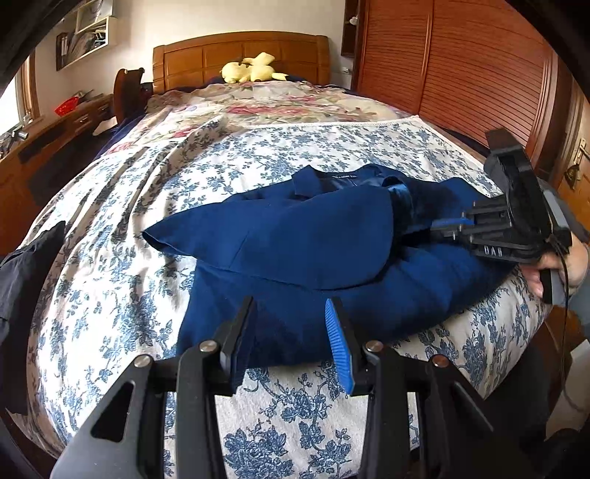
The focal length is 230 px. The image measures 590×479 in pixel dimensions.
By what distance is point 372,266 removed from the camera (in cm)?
18.2

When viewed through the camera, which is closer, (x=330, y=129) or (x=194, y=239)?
(x=194, y=239)

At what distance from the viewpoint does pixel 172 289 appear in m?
0.211

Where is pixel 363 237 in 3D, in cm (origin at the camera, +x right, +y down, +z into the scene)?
(6.3, -0.7, 19.8)

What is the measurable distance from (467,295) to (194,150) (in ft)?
1.978

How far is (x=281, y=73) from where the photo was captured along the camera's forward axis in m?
1.281

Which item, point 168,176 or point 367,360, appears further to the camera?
point 168,176

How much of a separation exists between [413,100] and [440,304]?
1286mm

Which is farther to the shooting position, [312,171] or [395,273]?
[312,171]

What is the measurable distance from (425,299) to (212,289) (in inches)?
7.03

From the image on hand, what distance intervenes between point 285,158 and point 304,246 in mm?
335

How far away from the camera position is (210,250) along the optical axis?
0.674ft

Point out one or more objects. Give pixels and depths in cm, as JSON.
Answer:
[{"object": "blue jacket", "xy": [306, 240], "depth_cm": 19.9}, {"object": "bed", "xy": [111, 258], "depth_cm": 24.1}]

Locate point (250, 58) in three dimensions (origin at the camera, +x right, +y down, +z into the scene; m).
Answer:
(-0.332, -1.430, 1.267)

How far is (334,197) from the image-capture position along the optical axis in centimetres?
22.0

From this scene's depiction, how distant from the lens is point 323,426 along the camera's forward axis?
0.124 metres

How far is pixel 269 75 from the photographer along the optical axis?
4.191ft

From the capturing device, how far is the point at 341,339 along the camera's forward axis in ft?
0.266
